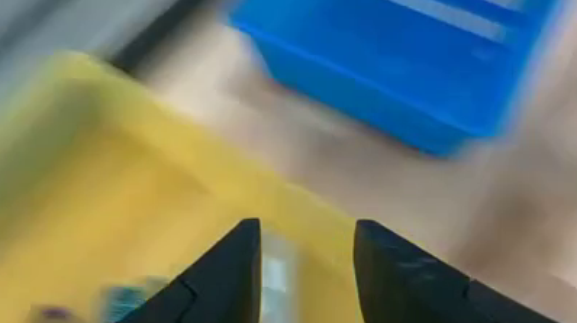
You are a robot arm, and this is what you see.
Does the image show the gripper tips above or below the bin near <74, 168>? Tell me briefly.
The gripper tips appear below the bin near <74, 168> in the image.
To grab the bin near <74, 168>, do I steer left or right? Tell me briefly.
Left, judging by the image.
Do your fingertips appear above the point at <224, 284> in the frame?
Yes.
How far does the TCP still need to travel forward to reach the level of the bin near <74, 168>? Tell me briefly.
The bin near <74, 168> is 16.9 cm ahead.
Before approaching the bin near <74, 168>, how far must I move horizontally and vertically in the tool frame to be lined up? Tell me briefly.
Move the gripper 12.8 cm left and 4.8 cm down.
